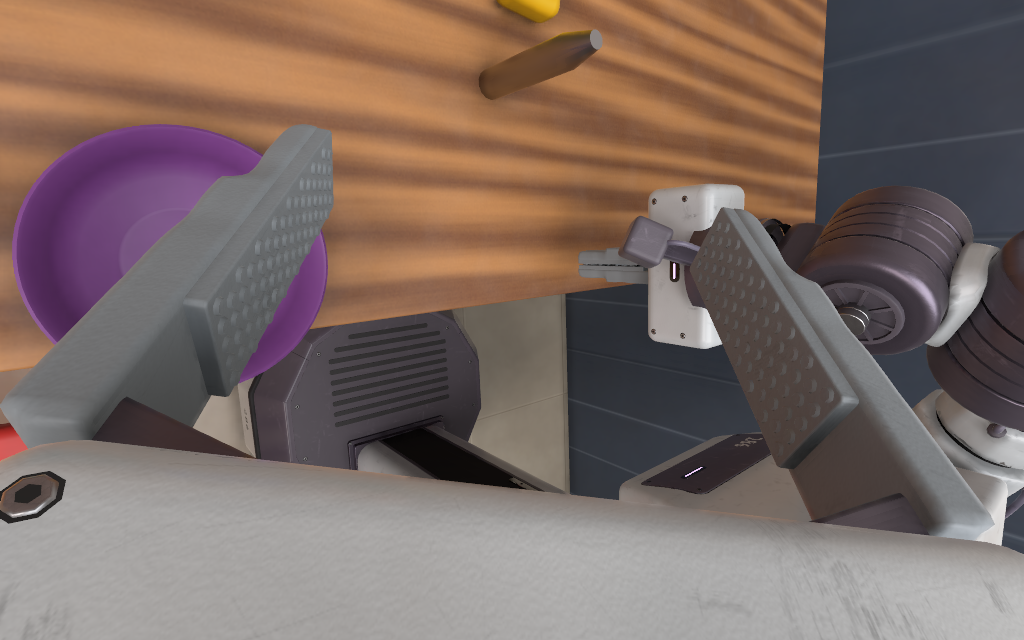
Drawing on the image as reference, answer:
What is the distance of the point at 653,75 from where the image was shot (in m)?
0.547

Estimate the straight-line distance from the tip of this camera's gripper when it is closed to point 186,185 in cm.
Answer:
24.0

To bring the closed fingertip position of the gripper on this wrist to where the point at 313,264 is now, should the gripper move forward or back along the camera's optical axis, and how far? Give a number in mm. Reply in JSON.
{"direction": "forward", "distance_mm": 167}

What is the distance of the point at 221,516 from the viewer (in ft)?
0.137

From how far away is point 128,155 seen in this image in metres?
0.259

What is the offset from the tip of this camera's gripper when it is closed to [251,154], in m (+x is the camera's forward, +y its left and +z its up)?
(0.134, 0.144, 0.057)

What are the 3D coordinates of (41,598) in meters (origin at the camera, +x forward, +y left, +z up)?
(0.035, 0.032, -0.019)

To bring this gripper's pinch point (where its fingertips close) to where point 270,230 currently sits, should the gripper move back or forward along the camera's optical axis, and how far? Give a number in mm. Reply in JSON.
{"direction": "back", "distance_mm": 45}

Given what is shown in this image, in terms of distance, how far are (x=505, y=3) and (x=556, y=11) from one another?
0.144 feet

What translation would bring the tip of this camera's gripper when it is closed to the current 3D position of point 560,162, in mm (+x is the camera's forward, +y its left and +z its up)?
(334, -41, 115)

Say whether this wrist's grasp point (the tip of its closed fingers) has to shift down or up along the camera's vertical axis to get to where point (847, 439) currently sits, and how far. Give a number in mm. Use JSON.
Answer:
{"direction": "down", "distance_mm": 53}

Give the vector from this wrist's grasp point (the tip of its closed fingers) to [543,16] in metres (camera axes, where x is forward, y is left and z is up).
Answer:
(0.280, -0.022, 0.218)

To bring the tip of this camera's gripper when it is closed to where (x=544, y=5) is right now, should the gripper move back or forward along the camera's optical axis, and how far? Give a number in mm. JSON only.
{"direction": "forward", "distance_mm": 270}

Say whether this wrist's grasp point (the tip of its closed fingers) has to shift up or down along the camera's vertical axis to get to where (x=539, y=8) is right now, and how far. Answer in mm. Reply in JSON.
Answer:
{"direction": "up", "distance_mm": 219}

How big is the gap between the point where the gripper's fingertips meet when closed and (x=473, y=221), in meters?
0.288

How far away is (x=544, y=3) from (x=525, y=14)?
18 millimetres

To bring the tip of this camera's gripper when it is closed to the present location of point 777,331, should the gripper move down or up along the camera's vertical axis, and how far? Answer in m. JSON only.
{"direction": "down", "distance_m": 0.034}

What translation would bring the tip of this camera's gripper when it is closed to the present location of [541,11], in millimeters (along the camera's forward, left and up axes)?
(274, -20, 218)

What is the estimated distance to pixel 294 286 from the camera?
31.9 cm

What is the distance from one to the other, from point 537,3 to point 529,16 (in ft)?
0.053
